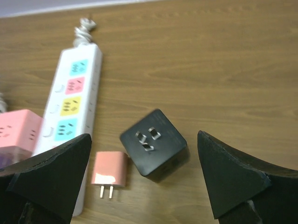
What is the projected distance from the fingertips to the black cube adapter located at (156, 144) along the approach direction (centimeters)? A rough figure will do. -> 2 centimetres or so.
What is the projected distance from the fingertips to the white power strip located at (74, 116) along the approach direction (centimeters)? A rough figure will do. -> 10 centimetres or so.
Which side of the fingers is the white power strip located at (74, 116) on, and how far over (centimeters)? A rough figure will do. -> Something like 11 centimetres left.
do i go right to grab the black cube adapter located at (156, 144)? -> Yep
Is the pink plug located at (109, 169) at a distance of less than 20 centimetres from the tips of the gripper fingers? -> Yep
